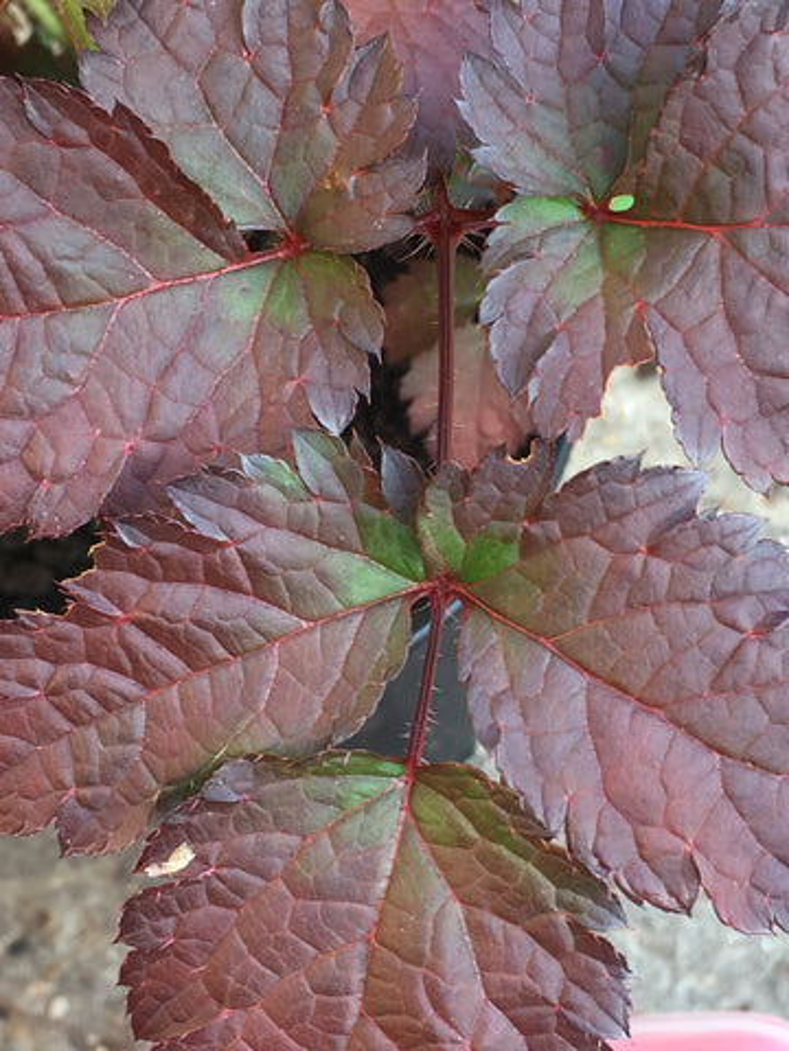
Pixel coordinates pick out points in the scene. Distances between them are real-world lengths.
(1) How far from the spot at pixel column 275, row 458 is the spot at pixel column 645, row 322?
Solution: approximately 4 centimeters
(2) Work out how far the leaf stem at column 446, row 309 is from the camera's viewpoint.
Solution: approximately 20 centimeters
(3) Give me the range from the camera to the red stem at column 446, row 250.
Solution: approximately 21 centimeters
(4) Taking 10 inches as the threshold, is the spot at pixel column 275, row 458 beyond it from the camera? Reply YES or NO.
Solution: NO
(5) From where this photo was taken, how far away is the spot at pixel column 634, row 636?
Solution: approximately 20 centimeters
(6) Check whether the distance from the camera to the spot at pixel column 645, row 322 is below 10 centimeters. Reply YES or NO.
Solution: NO
